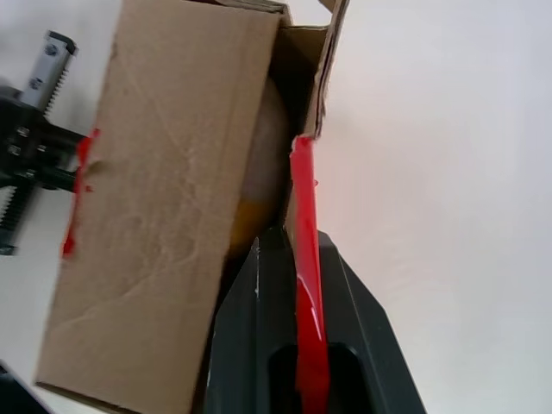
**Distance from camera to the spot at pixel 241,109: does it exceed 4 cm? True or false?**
True.

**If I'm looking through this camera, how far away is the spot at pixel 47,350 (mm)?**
Approximately 89 mm.

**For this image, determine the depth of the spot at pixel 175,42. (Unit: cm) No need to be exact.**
Approximately 9 cm.

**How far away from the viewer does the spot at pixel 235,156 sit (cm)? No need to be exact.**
Approximately 8 cm.

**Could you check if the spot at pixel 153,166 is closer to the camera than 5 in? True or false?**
True.

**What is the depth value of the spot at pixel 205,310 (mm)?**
Approximately 82 mm.

